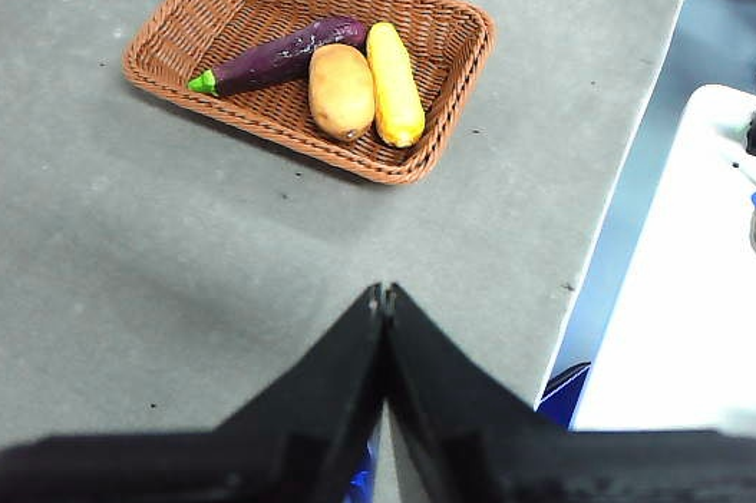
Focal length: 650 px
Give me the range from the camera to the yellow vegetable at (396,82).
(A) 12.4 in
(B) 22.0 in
B
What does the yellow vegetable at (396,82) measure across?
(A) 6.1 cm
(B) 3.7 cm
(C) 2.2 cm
B
